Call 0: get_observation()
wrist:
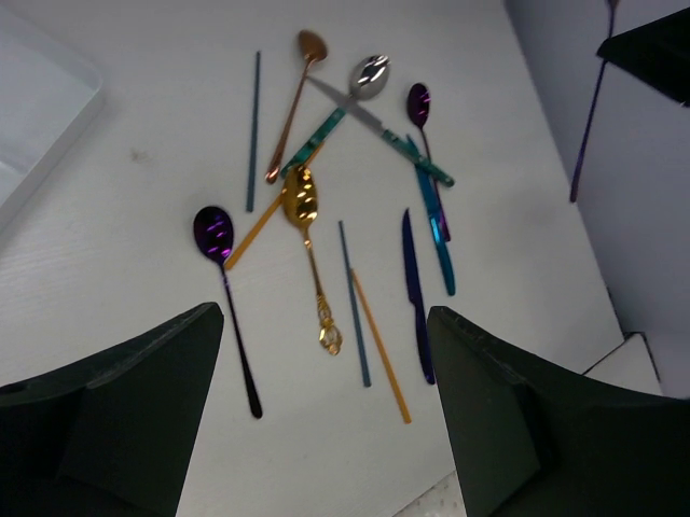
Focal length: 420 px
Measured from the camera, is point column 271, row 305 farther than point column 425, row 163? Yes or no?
no

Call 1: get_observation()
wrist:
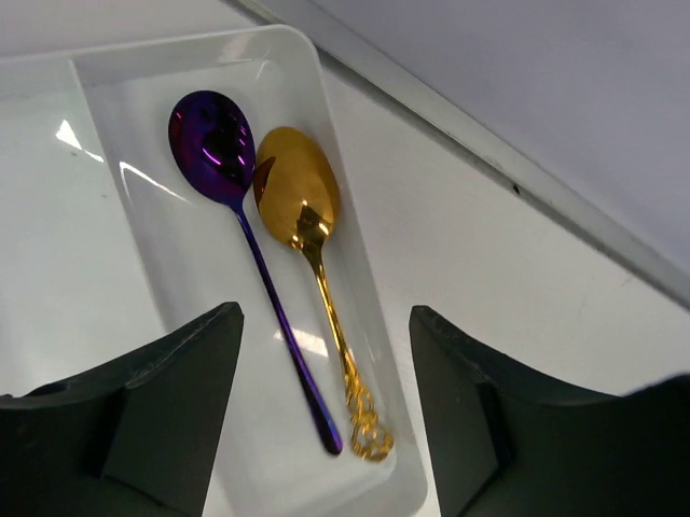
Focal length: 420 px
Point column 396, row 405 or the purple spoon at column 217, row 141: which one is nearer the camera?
the purple spoon at column 217, row 141

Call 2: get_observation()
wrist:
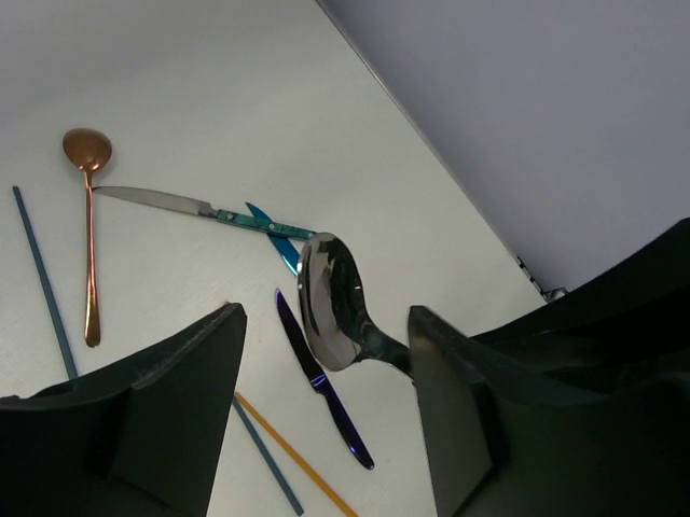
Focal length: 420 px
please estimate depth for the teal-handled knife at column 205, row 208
430 millimeters

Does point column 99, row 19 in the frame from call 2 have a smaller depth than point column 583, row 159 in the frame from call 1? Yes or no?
no

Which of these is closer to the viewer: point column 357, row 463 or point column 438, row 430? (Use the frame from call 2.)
point column 438, row 430

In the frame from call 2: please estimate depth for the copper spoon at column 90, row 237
372 millimeters

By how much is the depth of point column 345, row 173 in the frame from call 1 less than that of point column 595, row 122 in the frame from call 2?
291 millimeters

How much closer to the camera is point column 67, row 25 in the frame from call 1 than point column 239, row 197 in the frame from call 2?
271 millimeters

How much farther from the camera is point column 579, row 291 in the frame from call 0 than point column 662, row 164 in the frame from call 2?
147 millimeters

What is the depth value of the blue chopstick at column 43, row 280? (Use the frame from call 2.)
346 millimeters

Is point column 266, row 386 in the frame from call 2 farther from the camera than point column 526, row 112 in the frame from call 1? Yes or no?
yes

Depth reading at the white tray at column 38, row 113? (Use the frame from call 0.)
359 millimeters

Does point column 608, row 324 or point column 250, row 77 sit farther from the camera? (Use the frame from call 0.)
point column 608, row 324

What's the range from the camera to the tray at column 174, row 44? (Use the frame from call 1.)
194 millimeters

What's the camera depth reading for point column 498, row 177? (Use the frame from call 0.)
608 millimeters

